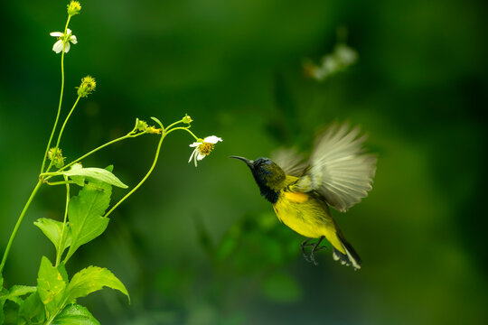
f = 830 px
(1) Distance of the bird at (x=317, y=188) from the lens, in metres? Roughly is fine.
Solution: Roughly 0.56 metres.
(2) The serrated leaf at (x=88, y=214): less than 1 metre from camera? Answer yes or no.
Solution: yes
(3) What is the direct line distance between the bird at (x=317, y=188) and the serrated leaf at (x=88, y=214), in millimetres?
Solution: Around 156 millimetres.
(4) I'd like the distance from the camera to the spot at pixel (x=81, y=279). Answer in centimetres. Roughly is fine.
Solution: 51 centimetres from the camera.
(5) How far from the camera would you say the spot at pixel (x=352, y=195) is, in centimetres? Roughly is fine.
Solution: 55 centimetres from the camera.
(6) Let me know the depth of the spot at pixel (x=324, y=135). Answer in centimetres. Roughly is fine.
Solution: The camera is 55 centimetres from the spot at pixel (x=324, y=135).
